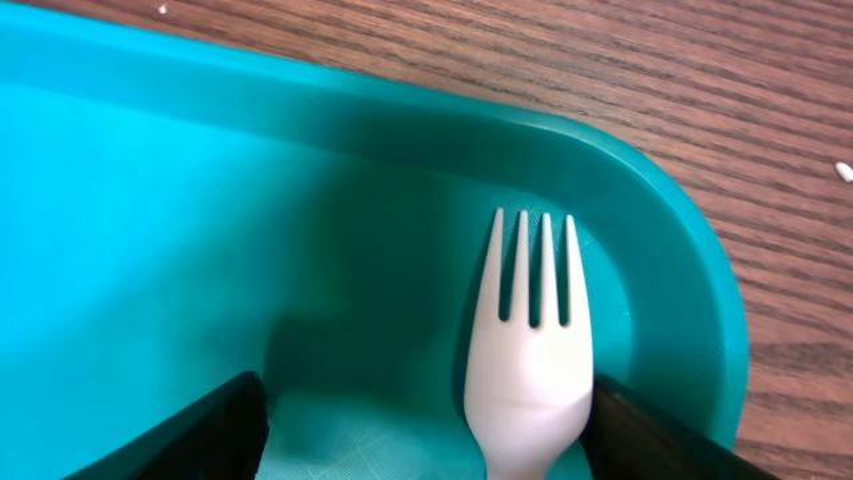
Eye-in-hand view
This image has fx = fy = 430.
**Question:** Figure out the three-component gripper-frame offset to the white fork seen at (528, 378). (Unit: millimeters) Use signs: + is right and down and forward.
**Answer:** [22, -9, -4]

